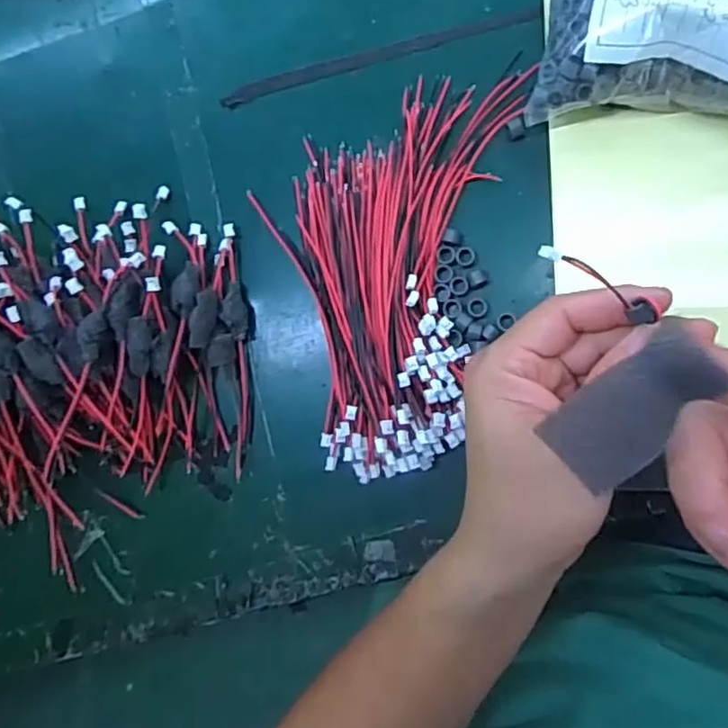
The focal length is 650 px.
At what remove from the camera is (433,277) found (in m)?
0.336

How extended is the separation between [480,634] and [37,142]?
1.179ft

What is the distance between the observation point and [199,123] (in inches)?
14.77

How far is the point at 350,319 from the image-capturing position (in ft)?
1.119

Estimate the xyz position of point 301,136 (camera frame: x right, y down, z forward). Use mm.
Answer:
(-35, -129, 363)

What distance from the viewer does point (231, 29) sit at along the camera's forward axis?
37.2cm

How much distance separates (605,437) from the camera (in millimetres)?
195

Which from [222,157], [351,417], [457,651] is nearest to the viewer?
[457,651]

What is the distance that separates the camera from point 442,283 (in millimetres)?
337

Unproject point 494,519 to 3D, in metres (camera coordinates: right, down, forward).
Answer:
(0.051, 0.059, 0.257)

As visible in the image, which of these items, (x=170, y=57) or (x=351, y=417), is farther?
(x=170, y=57)

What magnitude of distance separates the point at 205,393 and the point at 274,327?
0.052 m

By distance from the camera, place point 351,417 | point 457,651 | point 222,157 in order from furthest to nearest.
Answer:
point 222,157 > point 351,417 > point 457,651

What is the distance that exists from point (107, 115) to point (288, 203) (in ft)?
0.410

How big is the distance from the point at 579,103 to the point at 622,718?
30.0 centimetres

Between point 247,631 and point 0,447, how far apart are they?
0.902 metres

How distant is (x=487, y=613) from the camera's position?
26.9 centimetres

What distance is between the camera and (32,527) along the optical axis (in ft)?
1.258

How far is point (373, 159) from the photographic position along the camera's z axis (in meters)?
0.346

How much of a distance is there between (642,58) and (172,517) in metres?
0.334

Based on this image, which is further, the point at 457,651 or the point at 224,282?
the point at 224,282

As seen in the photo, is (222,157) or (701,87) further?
(222,157)

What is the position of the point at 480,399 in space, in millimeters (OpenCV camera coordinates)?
(46, 13, 257)
